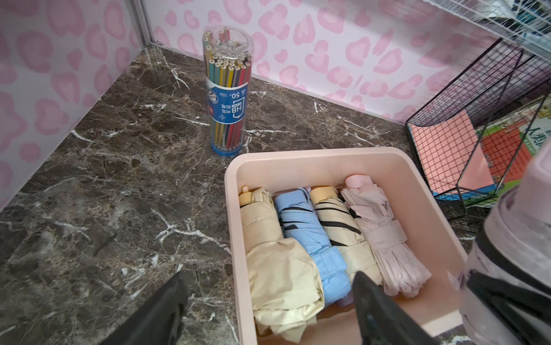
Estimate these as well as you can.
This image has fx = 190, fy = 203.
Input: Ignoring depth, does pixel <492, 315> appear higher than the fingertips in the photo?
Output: no
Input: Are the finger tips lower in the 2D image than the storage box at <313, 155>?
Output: yes
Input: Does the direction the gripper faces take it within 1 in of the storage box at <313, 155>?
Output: no
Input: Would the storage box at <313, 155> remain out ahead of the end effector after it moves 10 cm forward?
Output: yes
